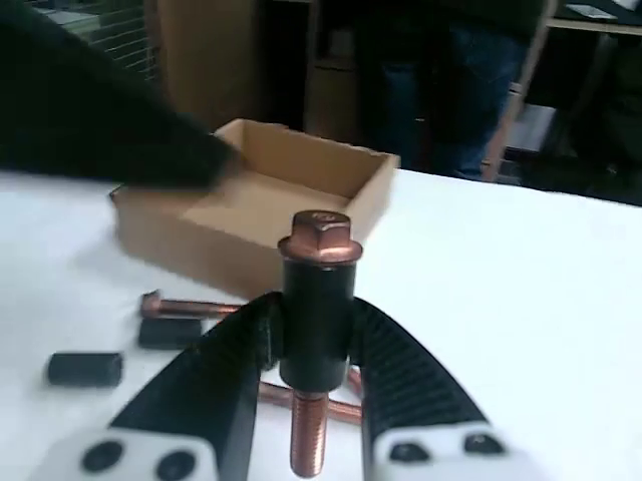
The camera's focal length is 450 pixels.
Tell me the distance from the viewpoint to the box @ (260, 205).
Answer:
Somewhere near 414 mm.
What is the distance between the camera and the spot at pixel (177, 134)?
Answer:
126 mm from the camera.
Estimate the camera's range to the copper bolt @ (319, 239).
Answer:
Roughly 119 mm from the viewpoint.
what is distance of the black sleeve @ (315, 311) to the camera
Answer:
The depth is 125 mm.
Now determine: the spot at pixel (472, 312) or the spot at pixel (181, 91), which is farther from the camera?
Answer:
The farther one is the spot at pixel (181, 91).
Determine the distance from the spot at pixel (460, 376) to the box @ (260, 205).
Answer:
They're about 232 mm apart.
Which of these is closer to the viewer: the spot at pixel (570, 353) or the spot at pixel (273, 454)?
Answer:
The closer one is the spot at pixel (273, 454).
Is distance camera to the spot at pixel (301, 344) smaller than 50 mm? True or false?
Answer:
false
